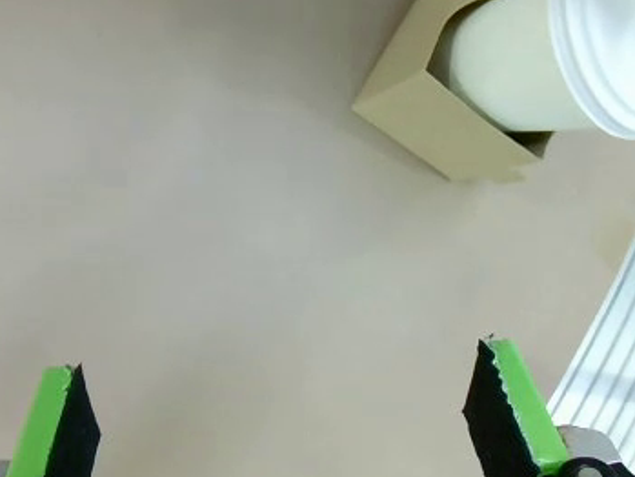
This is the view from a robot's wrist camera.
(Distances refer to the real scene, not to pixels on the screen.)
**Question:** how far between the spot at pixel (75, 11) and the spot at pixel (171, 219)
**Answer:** about 13.1 cm

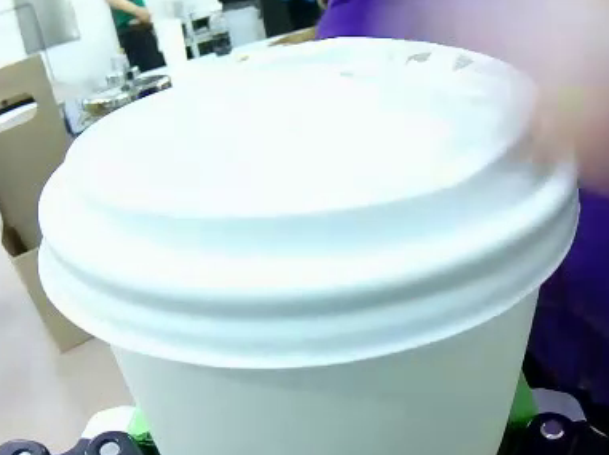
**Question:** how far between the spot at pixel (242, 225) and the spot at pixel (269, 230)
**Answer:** about 0.3 cm

